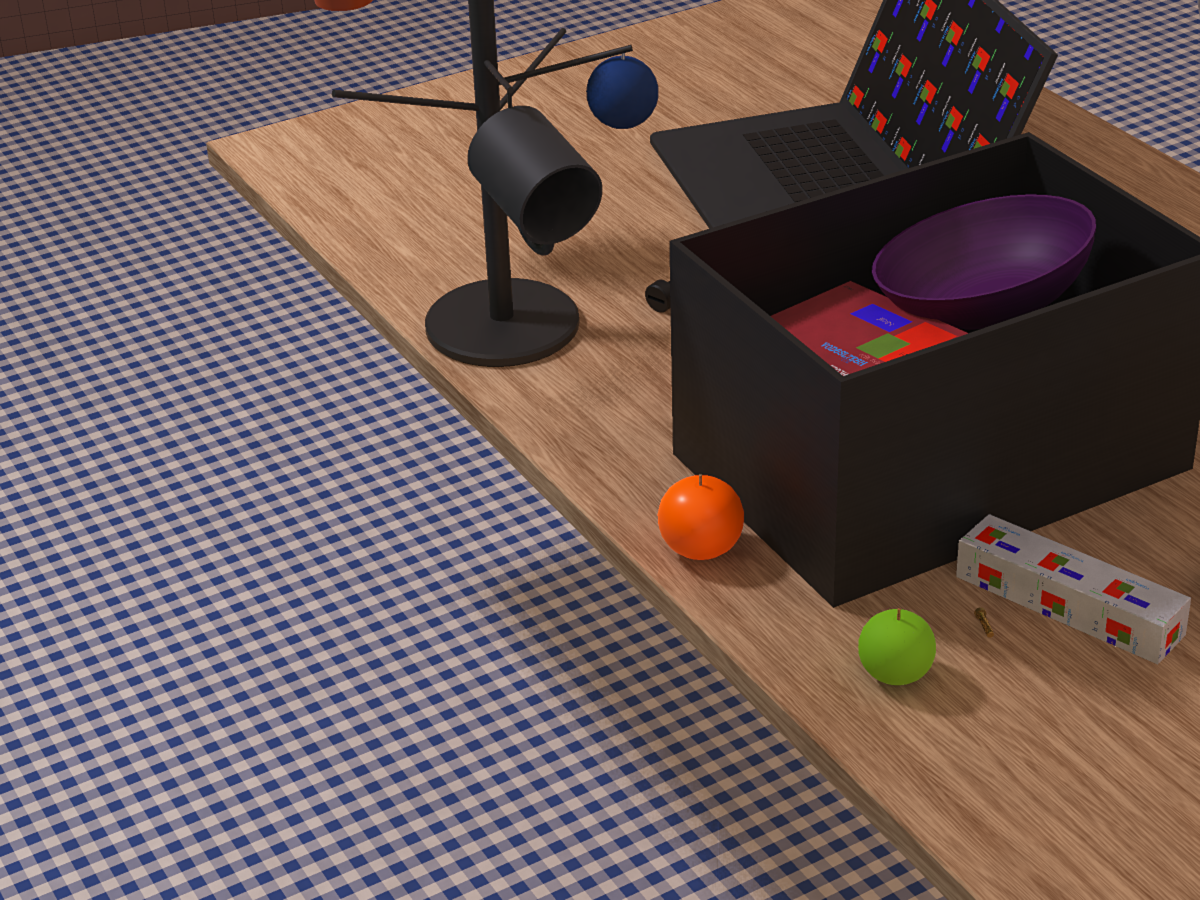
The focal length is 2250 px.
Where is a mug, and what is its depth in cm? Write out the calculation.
Position in the image: (523, 164)
Endpoints: (490, 117), (579, 230)
Size in pixels = √((579 - 490)² + (230 - 117)²) = 144 px
Actual size ≈ 12.4 cm
Distance = focal length · actual size / size in pixels = 2250 · 12.4 / 144 = 193.8 cm
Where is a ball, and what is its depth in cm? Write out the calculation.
Position in the image: (622, 92)
Endpoints: (586, 92), (658, 92)
Size in pixels = 658 - 586 = 72 px
Actual size ≈ 6.6 cm
Distance = focal length · actual size / size in pixels = 2250 · 6.6 / 72 = 206.2 cm
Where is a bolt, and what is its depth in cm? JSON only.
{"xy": [984, 621], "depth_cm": 181.0}
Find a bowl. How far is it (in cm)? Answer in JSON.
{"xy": [987, 259], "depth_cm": 200.0}
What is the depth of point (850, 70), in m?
2.682
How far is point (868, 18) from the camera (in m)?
2.804
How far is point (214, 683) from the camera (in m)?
3.017
